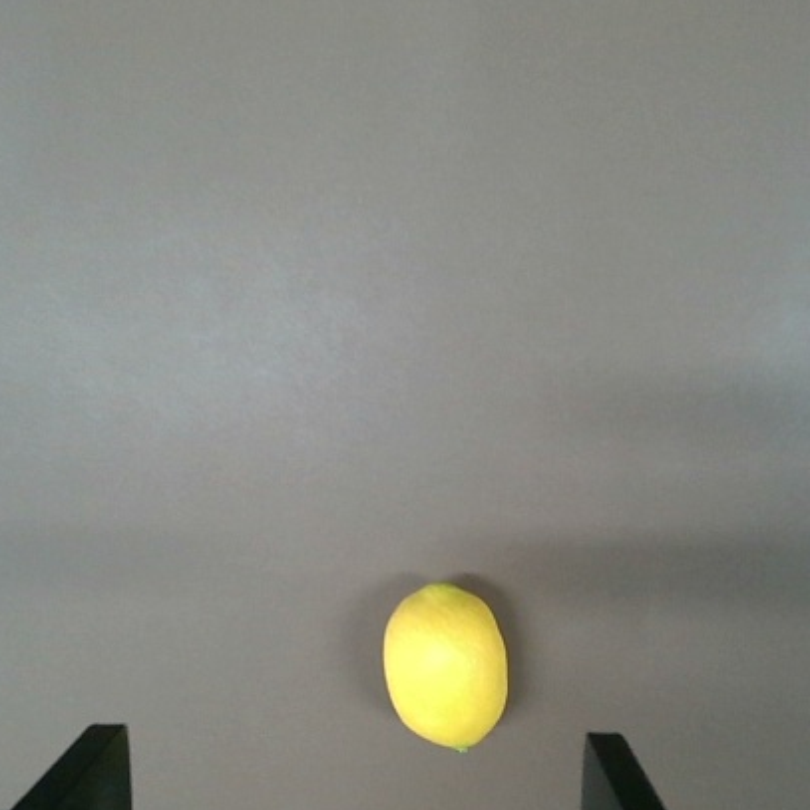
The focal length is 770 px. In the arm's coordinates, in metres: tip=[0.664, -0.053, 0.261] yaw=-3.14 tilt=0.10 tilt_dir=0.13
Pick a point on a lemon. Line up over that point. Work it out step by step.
Lemon: pixel (446, 665)
Going straight down, the gripper lands at: (435, 542)
Offset right in the picture ≈ 0.009 m
Offset up in the picture ≈ -0.050 m
Picture right, in the arm's axes = (cos(yaw), sin(yaw)) = (cos(-3.14), sin(-3.14)) = (-1.000, -0.002)
Picture up, in the arm's axes = (-sin(yaw), cos(yaw)) = (0.002, -1.000)
Move = offset right × picture right + offset up × picture up = 0.009 × (-1.000, -0.002) + (-0.050) × (0.002, -1.000) = (-0.009, 0.050) m
Target = tip + move = (0.664, -0.053) + (-0.009, 0.050) = (0.655, -0.003) m
Distance to move = √((-0.009)² + 0.050²) = 0.051 m
Already lined up (within 0.02 m)? 0.051 ≥ 0.02, so no
